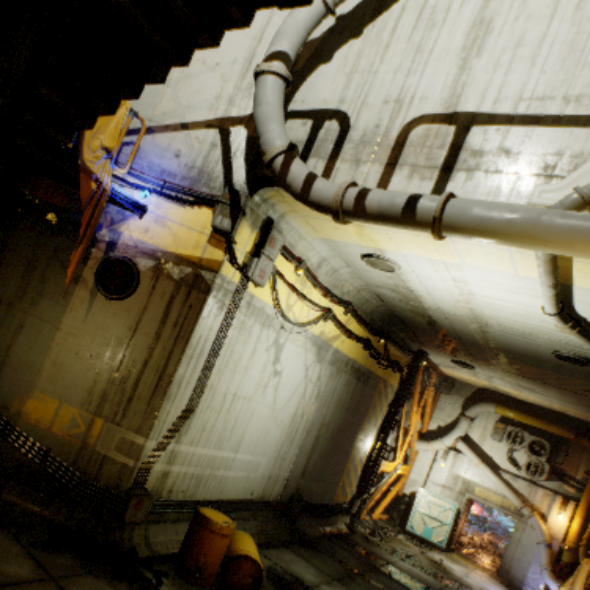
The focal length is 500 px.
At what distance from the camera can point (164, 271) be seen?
9.09m

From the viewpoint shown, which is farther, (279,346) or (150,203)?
(279,346)

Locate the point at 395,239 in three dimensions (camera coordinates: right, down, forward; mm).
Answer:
(1761, -985, 9706)

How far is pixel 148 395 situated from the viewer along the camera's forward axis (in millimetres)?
8757

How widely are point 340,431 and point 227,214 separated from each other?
9254 mm

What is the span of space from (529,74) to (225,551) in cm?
926

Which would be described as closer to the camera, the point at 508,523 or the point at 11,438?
the point at 11,438

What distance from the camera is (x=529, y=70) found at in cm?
779

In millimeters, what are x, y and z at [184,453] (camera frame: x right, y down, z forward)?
(-2218, 3166, 9634)

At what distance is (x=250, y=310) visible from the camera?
1034cm

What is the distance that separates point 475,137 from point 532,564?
19.1 meters

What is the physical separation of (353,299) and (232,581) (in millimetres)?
7800

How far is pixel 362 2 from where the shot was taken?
965 centimetres

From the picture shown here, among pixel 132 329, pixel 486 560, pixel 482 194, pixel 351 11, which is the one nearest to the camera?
pixel 482 194

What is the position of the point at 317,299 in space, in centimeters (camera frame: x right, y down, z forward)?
(45, 14, 1252)

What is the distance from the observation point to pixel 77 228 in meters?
8.99

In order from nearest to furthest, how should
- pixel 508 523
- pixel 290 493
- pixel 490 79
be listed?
pixel 490 79
pixel 290 493
pixel 508 523

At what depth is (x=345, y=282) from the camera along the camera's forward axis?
1340 cm

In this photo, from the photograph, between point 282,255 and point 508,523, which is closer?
point 282,255

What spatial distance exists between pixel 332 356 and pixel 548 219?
8.29 m

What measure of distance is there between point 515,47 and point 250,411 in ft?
26.6

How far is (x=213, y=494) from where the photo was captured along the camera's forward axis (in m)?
10.8

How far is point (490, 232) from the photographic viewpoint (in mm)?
6697
